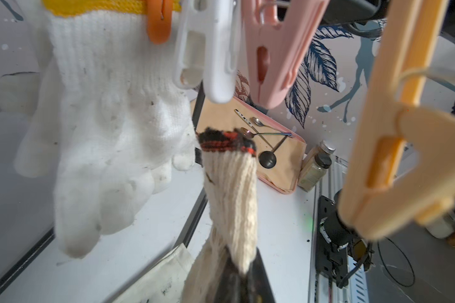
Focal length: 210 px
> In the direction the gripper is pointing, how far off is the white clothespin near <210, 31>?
1.4 cm
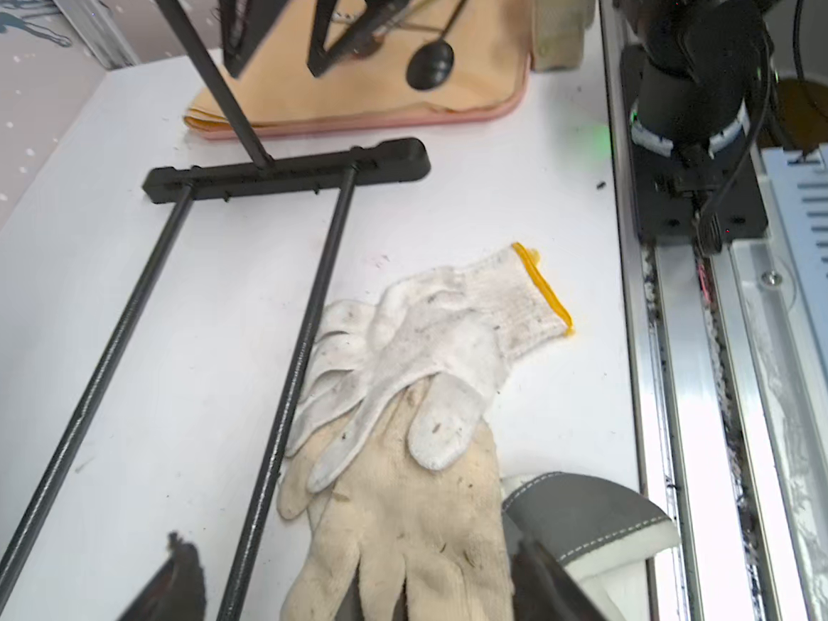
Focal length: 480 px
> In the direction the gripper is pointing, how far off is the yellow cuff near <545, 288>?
23.1 cm
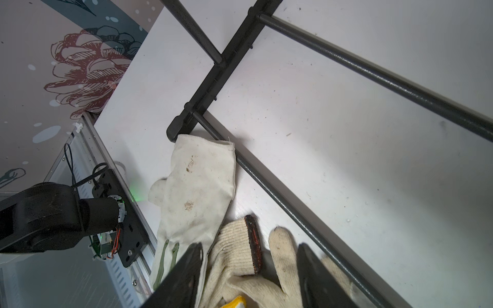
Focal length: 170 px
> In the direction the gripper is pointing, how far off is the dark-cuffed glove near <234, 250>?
9.7 cm
